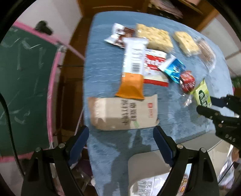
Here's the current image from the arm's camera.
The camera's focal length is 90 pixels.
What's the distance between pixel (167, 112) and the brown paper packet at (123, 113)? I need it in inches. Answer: 3.8 in
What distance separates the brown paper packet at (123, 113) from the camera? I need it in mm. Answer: 160 mm
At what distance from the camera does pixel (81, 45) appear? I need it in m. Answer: 0.871 m
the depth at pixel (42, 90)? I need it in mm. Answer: 273 mm
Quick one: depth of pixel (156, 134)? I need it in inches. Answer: 3.9 in
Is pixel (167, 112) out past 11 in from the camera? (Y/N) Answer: N
